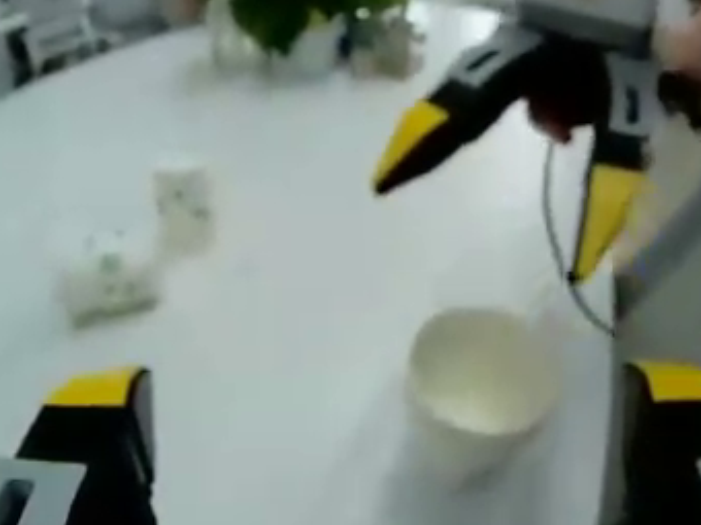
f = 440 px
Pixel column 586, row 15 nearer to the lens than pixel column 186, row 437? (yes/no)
Yes.
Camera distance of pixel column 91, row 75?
83.6 cm.
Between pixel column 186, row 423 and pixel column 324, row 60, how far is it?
73.1 cm.
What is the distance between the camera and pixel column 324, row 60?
79.6 cm.
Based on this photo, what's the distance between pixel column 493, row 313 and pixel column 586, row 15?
15.9 cm.
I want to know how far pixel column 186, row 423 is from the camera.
26.9 cm.
